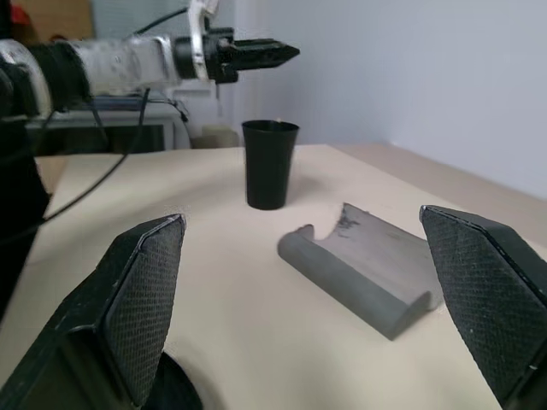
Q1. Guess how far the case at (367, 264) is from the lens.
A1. 0.351 m.

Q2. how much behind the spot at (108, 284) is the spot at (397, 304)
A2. 0.207 m.

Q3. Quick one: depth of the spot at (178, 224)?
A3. 0.096 m.

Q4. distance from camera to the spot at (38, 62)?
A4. 0.309 m.

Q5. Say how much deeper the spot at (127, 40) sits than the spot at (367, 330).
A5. 0.092 m.

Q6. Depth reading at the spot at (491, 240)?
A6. 0.072 m.

